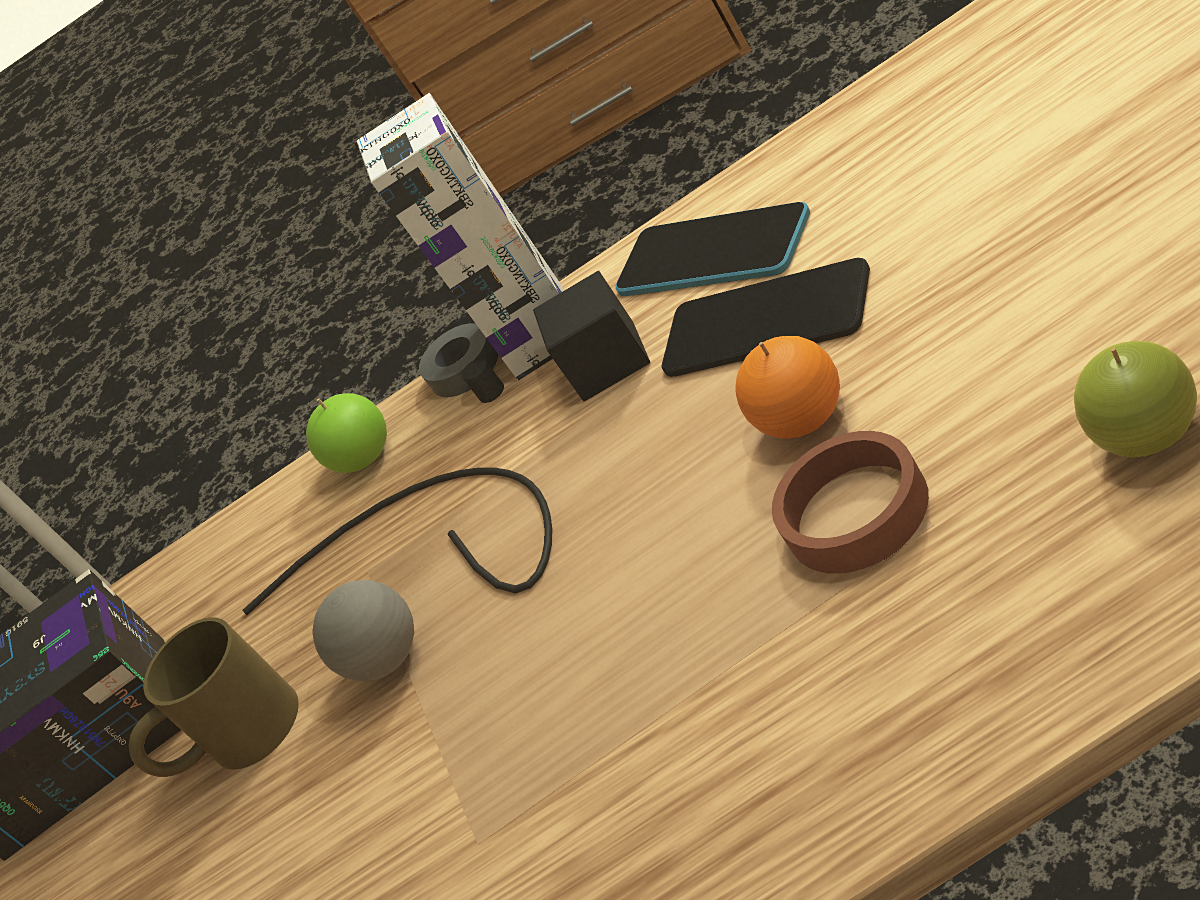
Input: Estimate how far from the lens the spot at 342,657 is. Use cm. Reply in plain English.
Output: About 113.0 cm from the camera.
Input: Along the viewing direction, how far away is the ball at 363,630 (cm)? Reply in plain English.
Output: Its depth is about 112.6 cm.
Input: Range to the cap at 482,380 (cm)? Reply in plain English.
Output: Roughly 131.5 cm from the viewpoint.
